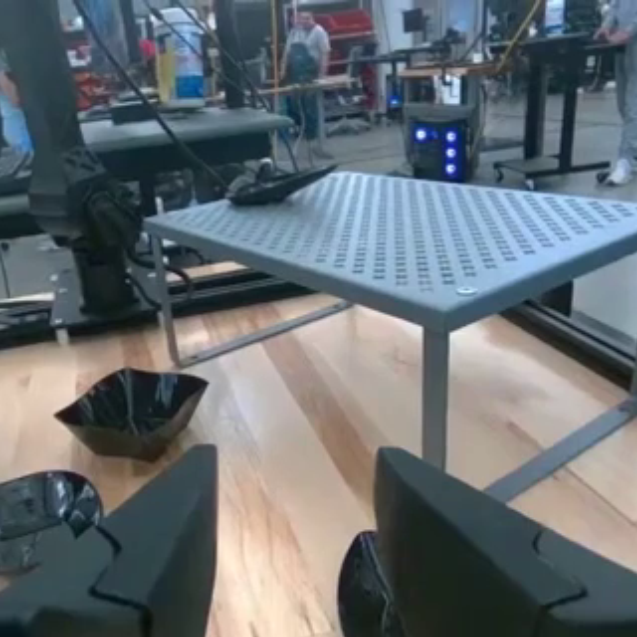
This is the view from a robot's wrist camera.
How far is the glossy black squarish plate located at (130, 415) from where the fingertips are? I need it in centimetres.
about 39.6 centimetres

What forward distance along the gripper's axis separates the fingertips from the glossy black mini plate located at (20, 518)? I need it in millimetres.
about 233 millimetres

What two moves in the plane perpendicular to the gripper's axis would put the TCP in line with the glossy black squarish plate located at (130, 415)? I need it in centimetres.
9.3 centimetres to the left; 15.9 centimetres down

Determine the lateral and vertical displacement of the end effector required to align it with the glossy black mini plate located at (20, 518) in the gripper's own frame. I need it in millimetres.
142 millimetres to the left; 172 millimetres down

